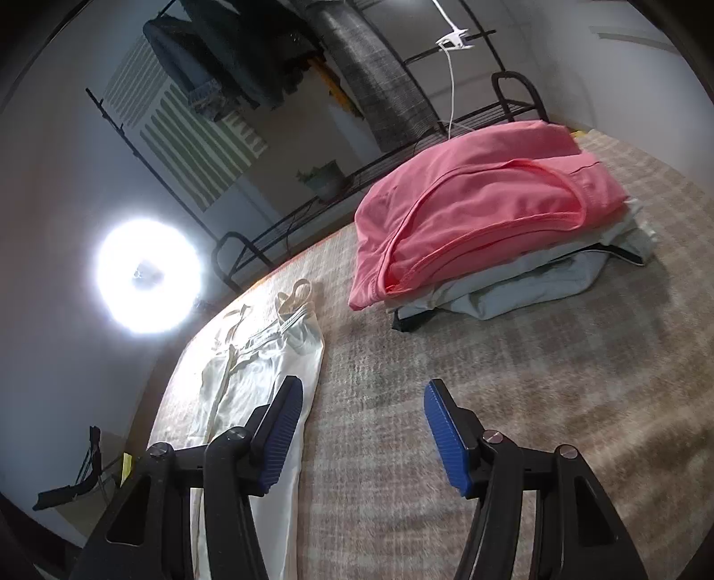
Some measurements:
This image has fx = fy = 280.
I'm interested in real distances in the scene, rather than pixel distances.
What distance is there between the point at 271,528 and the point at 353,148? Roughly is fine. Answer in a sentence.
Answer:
From the point at 271,528 to the point at 353,148 it is 1.45 meters.
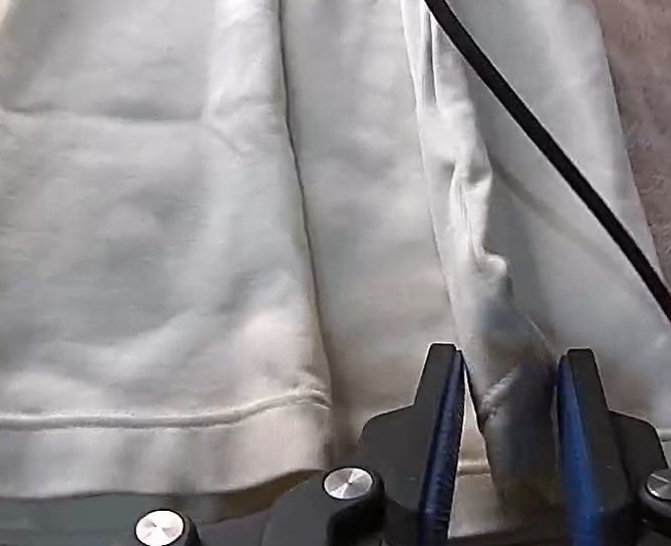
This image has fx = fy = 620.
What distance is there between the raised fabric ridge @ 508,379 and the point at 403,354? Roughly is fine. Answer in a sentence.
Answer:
From the raised fabric ridge @ 508,379 to the point at 403,354 it is 0.03 meters.
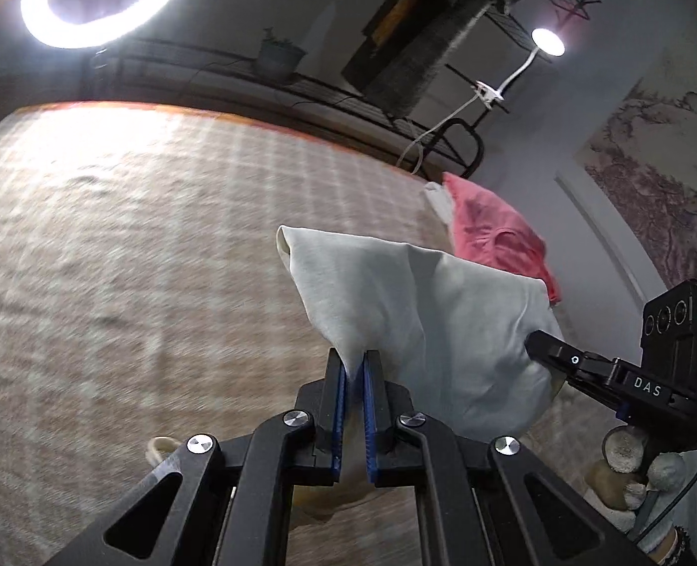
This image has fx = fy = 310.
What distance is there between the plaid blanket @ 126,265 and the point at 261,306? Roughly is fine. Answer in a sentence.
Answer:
From the plaid blanket @ 126,265 to the point at 261,306 it is 0.12 meters.
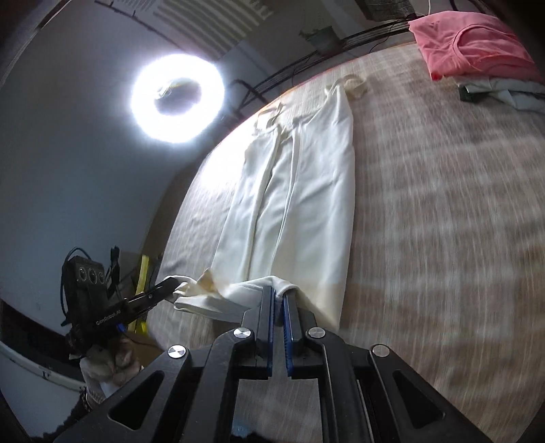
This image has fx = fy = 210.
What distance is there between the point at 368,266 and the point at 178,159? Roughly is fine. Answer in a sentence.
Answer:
From the point at 368,266 to the point at 178,159 it is 2.90 meters.
